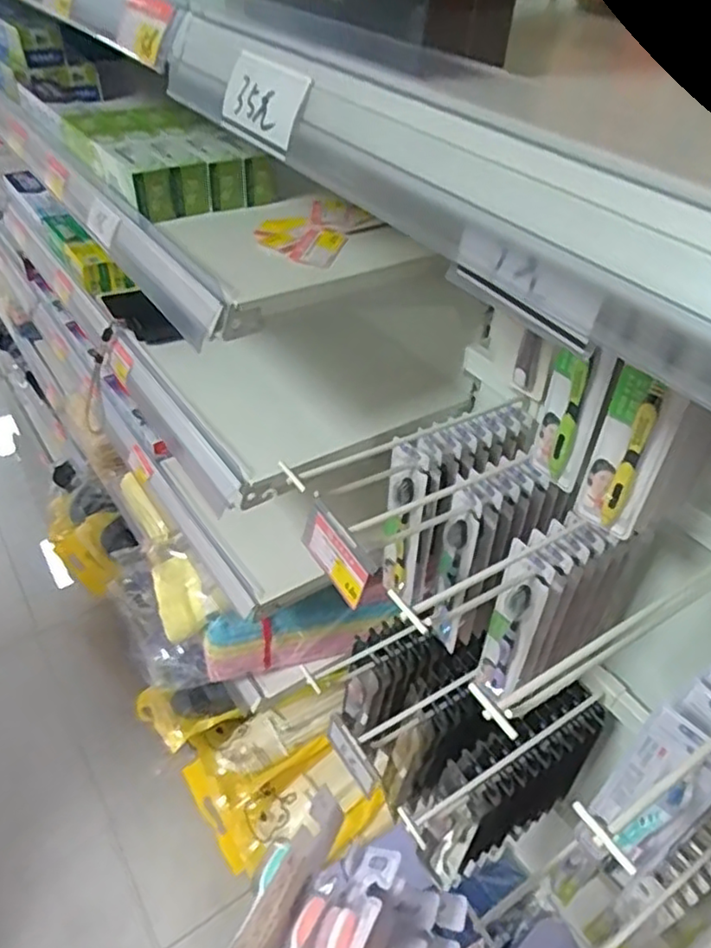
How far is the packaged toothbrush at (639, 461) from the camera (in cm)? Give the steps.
Opposite edges: (657, 381), (597, 524)
Real span across the line of sight ~ 10.3 cm
Apparent span = sqrt((657 - 597)**2 + (524 - 381)**2) = 155 px
Focal length ~ 660 px
Distance = focal length * real span / apparent span = 660 * 10.3 / 155 = 43.9 cm
